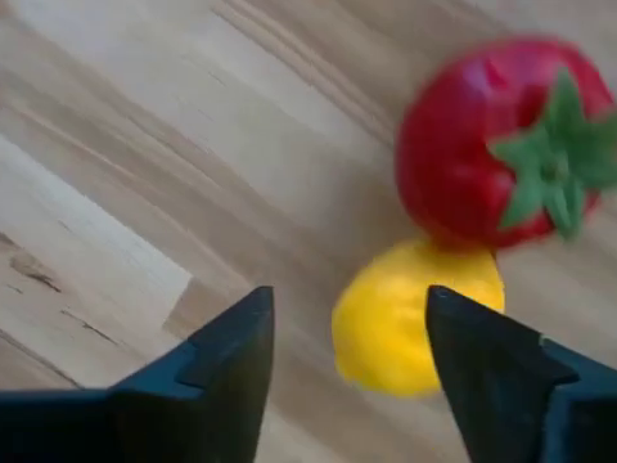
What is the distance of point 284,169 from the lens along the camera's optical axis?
18.4cm

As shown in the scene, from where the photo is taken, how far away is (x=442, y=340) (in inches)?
3.69

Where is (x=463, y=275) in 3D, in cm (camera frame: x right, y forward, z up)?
(5.3, 14.2, -1.5)

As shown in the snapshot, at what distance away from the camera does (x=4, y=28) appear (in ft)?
0.65

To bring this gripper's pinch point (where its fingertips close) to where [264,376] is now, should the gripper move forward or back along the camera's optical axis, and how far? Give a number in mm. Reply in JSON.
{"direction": "back", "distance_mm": 19}

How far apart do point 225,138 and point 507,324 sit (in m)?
0.14

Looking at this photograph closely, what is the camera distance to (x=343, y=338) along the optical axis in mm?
152

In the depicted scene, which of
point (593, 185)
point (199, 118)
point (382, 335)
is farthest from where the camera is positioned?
point (199, 118)

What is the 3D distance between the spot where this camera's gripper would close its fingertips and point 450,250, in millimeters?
51

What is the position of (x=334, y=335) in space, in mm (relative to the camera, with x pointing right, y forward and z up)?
(10, 157, -39)

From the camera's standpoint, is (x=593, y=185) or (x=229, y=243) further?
(x=229, y=243)

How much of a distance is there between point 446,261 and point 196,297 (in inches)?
4.67

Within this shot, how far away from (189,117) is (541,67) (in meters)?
0.14

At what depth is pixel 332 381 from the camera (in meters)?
0.19

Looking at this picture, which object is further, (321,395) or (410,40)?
(321,395)

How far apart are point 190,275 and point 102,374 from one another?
0.248 feet

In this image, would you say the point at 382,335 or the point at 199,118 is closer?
the point at 382,335

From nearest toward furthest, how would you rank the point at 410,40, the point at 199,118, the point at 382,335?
the point at 382,335, the point at 410,40, the point at 199,118

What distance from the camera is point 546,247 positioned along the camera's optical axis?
16.8 centimetres

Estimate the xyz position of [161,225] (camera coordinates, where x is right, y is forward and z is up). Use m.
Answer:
(-0.069, 0.199, 0.003)

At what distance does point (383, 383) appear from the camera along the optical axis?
14.6 cm

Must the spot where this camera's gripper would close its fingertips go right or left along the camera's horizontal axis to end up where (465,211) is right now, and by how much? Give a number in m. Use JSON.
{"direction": "right", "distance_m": 0.031}

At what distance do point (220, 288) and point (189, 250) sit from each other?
23 mm

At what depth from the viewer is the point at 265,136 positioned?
0.602 ft

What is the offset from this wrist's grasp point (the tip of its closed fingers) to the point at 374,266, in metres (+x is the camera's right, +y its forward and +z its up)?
(0.011, 0.043, 0.006)

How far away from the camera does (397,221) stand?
178mm

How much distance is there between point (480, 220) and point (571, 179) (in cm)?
2.6
